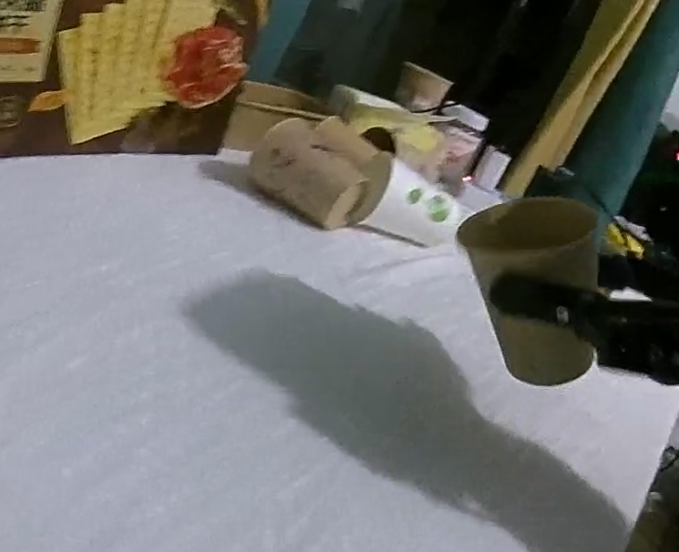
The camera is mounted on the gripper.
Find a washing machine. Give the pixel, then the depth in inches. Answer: no washing machine visible
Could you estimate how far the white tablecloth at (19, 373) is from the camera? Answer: around 8.1 in
